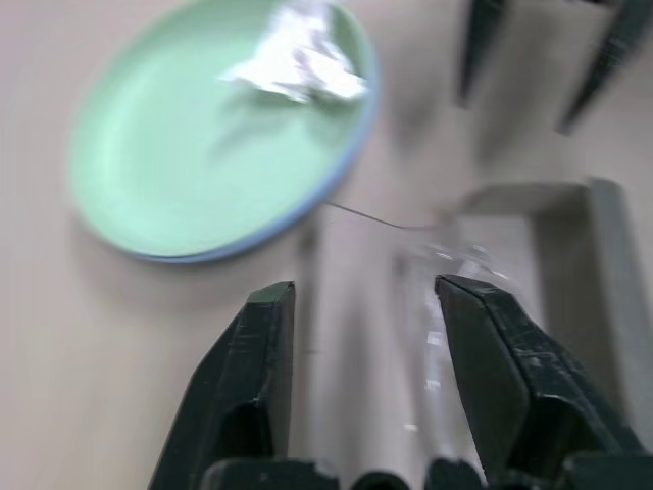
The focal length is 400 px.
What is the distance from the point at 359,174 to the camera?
217mm

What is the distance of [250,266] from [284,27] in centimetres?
15.5

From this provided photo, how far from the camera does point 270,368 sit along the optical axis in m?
0.066

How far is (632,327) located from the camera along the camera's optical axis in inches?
5.63

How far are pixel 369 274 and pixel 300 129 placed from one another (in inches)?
4.04

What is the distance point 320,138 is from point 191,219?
8.9 centimetres

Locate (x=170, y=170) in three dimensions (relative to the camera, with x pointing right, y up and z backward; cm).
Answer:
(-10.2, 5.0, -26.2)

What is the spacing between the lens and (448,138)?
21.3cm

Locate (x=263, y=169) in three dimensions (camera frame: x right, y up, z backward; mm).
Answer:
(-37, 45, -235)

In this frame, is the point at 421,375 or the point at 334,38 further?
the point at 334,38

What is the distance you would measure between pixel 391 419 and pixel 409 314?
0.044 metres

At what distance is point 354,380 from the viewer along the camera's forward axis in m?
0.169

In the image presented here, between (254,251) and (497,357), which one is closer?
(497,357)

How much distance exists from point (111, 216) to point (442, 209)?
18.9cm

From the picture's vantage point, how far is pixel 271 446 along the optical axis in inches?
2.56

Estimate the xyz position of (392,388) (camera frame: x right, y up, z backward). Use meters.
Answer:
(0.027, -0.058, -0.167)

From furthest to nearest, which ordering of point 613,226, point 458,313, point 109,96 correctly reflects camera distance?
point 109,96 > point 613,226 > point 458,313

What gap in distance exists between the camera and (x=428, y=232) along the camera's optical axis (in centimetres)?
19.4

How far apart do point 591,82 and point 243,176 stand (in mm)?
174

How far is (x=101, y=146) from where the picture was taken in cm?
26.7

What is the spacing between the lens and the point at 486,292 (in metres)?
0.084

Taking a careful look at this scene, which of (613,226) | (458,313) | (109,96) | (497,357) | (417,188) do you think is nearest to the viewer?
(497,357)

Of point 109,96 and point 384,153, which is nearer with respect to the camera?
point 384,153
